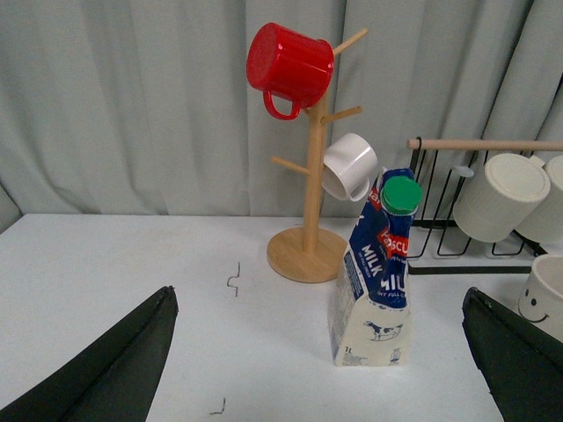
In a Ken Burns effect going from the cup to the green cap @ column 401, row 193, does the view drift right or left? -> right
If the cup and the green cap @ column 401, row 193 were moved into a crowded drawer, which would need the smaller clear patch, the cup or the green cap @ column 401, row 193? -> the green cap
Exchanging the cup with the green cap @ column 401, row 193, does the cup travel toward the image's left or right side? -> right
From one position equally far from both, which of the green cap @ column 401, row 193 or the cup would only fit entirely in the frame at a wider zoom? -> the cup
